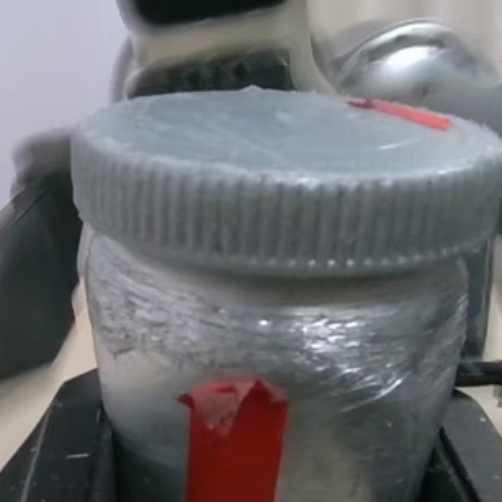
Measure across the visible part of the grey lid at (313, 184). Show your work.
Actual span ≈ 4.2 cm
Opposite edges: (72, 172), (500, 194)
Span in the image = √((500 - 72)² + (194 - 172)²) = 429 px
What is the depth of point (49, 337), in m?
0.11
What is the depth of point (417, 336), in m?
0.06
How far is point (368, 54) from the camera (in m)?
0.23
